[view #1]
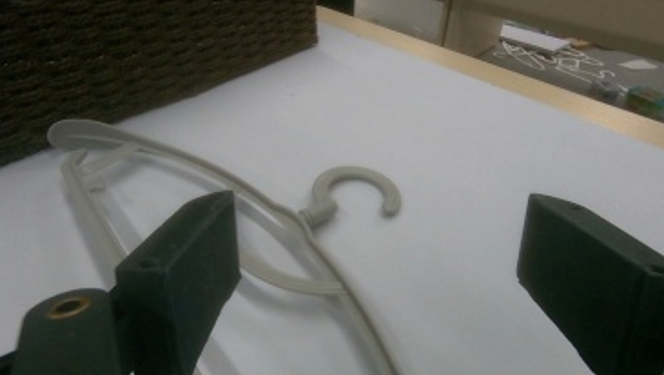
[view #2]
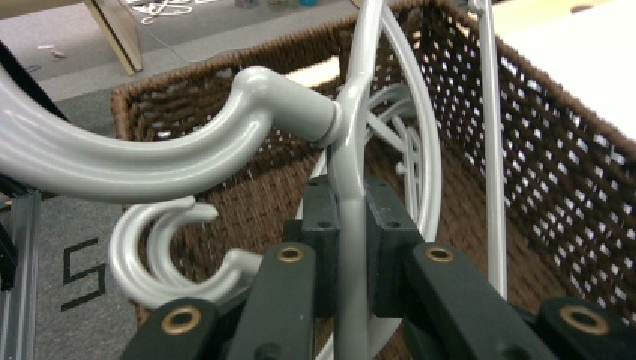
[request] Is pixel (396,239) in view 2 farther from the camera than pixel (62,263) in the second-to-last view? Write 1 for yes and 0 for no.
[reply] 0
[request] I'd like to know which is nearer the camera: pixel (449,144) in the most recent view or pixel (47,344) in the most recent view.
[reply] Pixel (449,144) in the most recent view
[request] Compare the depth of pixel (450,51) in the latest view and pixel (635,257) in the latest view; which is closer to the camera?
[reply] Pixel (635,257) in the latest view
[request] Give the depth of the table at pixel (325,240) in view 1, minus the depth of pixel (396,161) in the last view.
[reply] -4 centimetres
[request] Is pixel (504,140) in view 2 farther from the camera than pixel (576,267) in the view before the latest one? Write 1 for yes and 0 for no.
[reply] 1
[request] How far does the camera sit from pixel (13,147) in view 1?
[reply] About 32 centimetres
